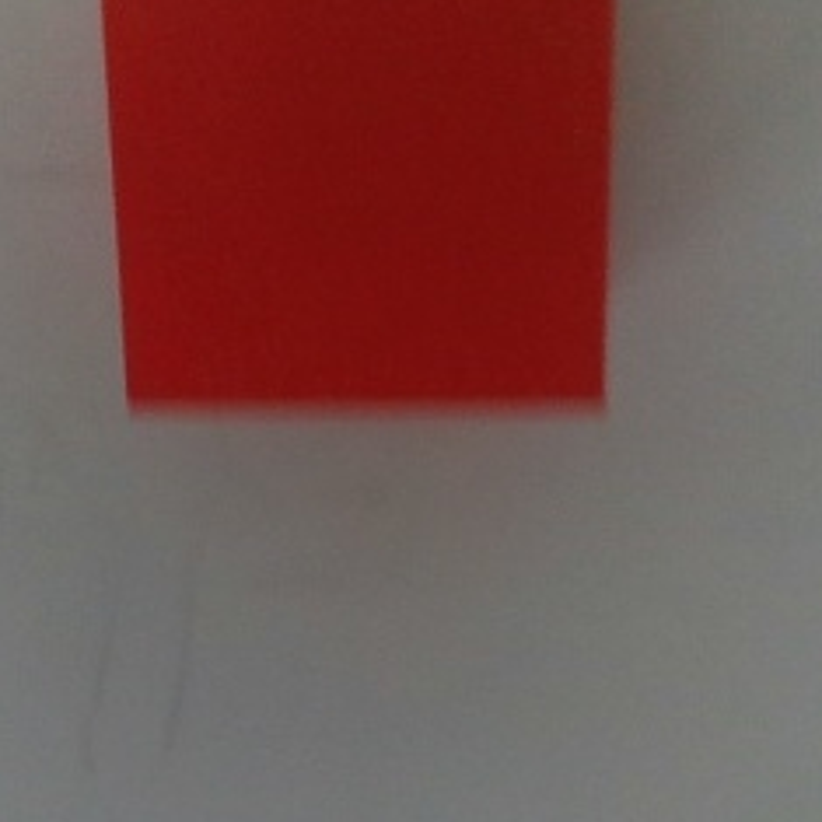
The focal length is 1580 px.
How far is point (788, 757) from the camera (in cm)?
21.4
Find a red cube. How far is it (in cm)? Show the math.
Location: (358, 22)
Endpoints: (113, 143), (610, 143)
Size in pixels = 610 − 113 = 497 px
Physical size ≈ 4.7 cm
Depth = focal length × physical size / size in pixels = 1580 × 4.7 / 497 = 14.9 cm
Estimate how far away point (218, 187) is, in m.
0.15
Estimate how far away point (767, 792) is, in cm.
21.5
